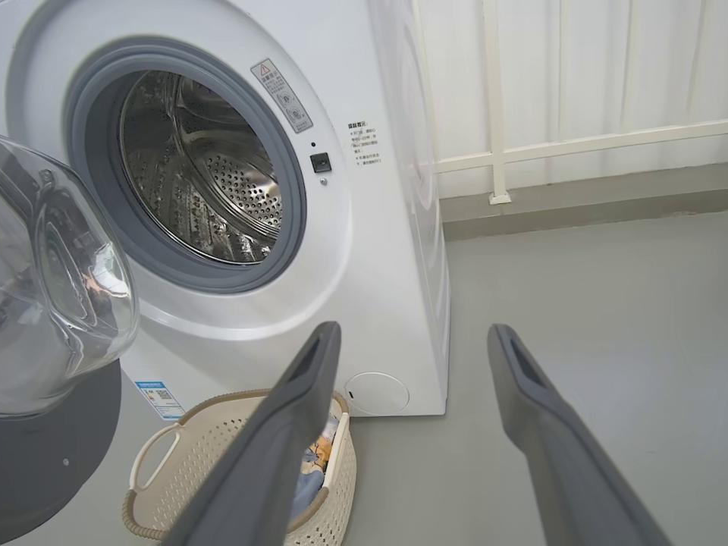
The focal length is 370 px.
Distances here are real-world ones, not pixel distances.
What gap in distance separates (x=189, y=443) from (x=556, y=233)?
44.00 inches

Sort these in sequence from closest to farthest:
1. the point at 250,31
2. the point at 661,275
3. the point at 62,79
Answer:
1. the point at 250,31
2. the point at 62,79
3. the point at 661,275

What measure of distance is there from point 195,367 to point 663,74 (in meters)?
1.41

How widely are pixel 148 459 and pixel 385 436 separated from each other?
1.170ft

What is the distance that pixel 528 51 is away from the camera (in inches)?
40.92

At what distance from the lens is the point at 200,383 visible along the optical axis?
701mm

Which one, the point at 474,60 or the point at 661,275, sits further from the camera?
the point at 474,60

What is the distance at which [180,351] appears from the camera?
2.183ft

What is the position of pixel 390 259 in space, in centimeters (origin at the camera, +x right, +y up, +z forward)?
(3.5, 1.7, 48.6)

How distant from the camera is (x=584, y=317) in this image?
77.8cm

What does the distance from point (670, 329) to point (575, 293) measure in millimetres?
211

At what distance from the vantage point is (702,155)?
3.620ft

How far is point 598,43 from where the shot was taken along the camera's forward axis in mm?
986

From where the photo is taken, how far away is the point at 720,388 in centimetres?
54.0

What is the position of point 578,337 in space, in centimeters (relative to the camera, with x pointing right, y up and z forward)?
(44.0, -13.4, 72.9)

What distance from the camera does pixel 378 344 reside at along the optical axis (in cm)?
56.4

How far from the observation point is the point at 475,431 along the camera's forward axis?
60.5 centimetres

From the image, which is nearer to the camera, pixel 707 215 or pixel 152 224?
pixel 152 224

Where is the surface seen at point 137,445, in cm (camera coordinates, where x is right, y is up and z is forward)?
(-45.0, -34.5, 78.2)

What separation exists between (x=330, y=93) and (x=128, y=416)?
0.85 m

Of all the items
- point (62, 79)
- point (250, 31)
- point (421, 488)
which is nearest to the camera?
point (250, 31)

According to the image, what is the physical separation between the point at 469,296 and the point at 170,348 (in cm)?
67.2

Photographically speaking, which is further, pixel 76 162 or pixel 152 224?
pixel 152 224
